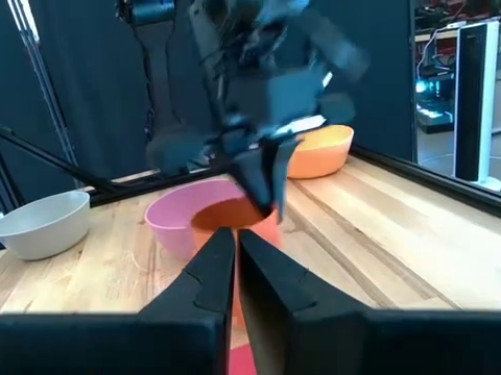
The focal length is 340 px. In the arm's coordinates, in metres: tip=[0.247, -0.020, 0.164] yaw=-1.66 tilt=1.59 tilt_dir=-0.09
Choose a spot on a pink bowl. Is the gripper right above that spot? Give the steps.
Pink bowl: at (172, 209)
Where the gripper would land: below the picture
Offset right in the picture ≈ -0.093 m
Offset up in the picture ≈ 0.370 m
Picture right, in the arm's axes = (cos(yaw), sin(yaw)) = (cos(-1.66), sin(-1.66)) = (-0.089, -0.996)
Picture up, in the arm's axes = (-sin(yaw), cos(yaw)) = (0.996, -0.089)
Move = offset right * picture right + offset up * picture up = -0.093 * (-0.089, -0.996) + 0.370 * (0.996, -0.089) = (0.377, 0.060) m
New position = tip + move = (0.247, -0.020) + (0.377, 0.060) = (0.624, 0.040) m
Length of the move = sqrt(0.377^2 + 0.060^2) = 0.382 m
Lined up (within 0.02 m)? 0.382 >= 0.02, so no
